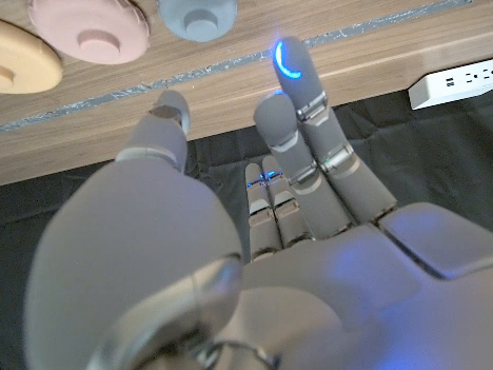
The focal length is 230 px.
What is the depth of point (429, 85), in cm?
43.6
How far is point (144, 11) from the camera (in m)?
0.188
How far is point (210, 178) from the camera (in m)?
0.573
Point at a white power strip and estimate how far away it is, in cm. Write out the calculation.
Location: (466, 81)
Edge pixels: (454, 69), (461, 99)
Span in pixels = sqrt((461 - 454)^2 + (99 - 69)^2) = 31 px
True span ≈ 5.5 cm
Distance from the camera = focal length * true span / span in pixels = 230 * 5.5 / 31 = 40.8 cm
